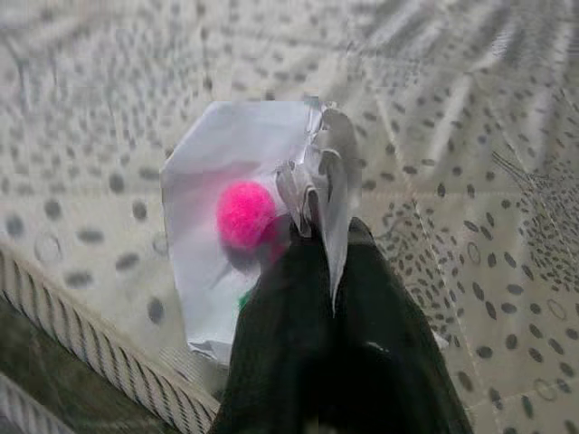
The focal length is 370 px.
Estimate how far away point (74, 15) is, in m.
0.17
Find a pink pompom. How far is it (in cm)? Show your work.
Position in the image: (246, 207)
Edges: (227, 243), (260, 185)
Size in pixels = sqrt((260 - 227)^2 + (243 - 185)^2) = 67 px
Real size ≈ 2.0 cm
Depth = focal length * real size / size in pixels = 370 * 2.0 / 67 = 11.0 cm
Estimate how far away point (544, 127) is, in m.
0.27
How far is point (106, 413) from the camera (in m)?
0.12
